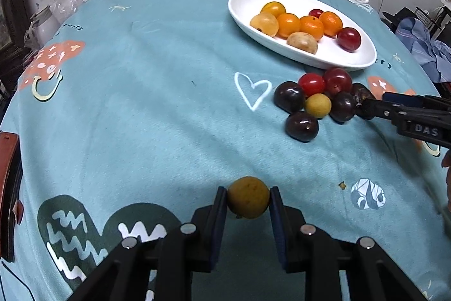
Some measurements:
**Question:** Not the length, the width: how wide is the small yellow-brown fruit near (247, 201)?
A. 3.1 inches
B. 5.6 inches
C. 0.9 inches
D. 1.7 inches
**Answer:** C

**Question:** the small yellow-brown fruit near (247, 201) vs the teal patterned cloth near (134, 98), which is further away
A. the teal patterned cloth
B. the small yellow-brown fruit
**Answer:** A

